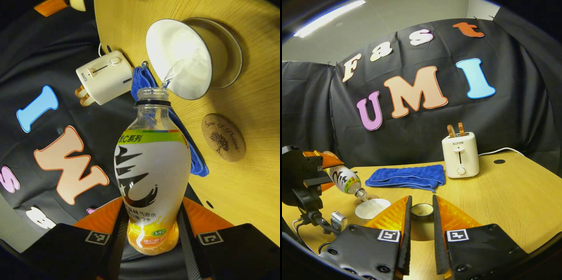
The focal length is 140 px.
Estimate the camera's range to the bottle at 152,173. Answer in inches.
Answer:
3.1in
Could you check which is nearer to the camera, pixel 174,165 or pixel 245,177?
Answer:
Pixel 174,165
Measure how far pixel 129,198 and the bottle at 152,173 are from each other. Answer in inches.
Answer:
1.2in
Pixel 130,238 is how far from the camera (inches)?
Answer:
4.3in
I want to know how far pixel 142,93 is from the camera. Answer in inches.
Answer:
3.7in
